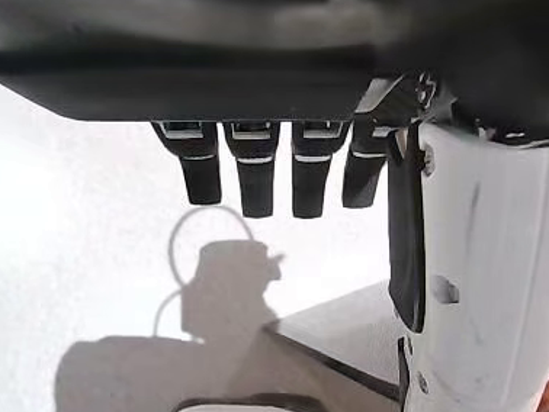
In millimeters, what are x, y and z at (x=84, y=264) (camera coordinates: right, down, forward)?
(-211, 67, 530)

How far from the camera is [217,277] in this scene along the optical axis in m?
0.55

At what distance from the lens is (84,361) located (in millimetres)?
507

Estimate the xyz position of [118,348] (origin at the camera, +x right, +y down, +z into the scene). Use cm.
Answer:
(-17.2, 15.9, 51.5)

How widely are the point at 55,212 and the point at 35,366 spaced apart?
6.61 inches

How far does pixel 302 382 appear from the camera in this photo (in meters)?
0.54

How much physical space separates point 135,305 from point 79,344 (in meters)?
0.07

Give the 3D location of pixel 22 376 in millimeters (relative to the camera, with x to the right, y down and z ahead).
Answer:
(-267, 181, 495)

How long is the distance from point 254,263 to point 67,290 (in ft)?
0.69

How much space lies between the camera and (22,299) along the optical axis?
0.51 meters

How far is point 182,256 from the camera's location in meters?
0.55

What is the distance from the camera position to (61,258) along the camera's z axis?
1.729ft

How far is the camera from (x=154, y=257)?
0.54 meters

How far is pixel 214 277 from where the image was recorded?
549 mm

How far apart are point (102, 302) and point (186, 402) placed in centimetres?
14.6

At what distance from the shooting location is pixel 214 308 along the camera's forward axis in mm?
541

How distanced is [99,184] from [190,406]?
27.0cm

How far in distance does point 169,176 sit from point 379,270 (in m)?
0.28
